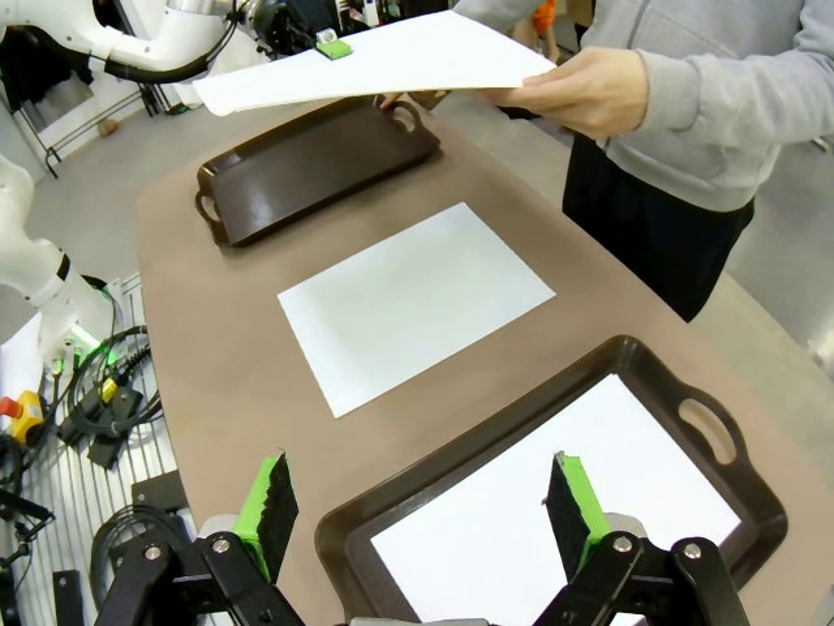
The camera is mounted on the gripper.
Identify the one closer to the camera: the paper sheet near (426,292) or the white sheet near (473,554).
white sheet
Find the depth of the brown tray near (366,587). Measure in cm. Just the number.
38.7
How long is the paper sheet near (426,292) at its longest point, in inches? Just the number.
11.4
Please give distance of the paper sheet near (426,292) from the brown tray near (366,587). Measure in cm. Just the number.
34.6
